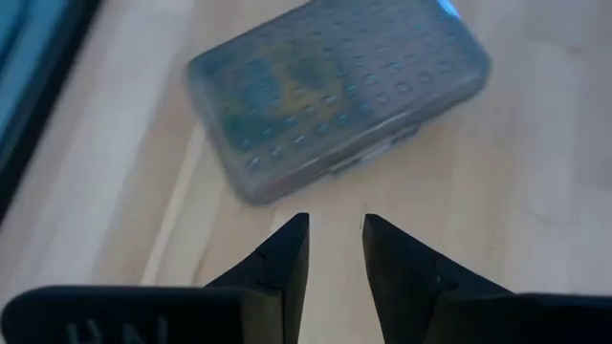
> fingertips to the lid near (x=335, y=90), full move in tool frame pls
Right 0.8 centimetres, up 3.7 centimetres, forward 13.0 centimetres.
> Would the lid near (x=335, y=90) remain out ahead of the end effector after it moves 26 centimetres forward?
No.
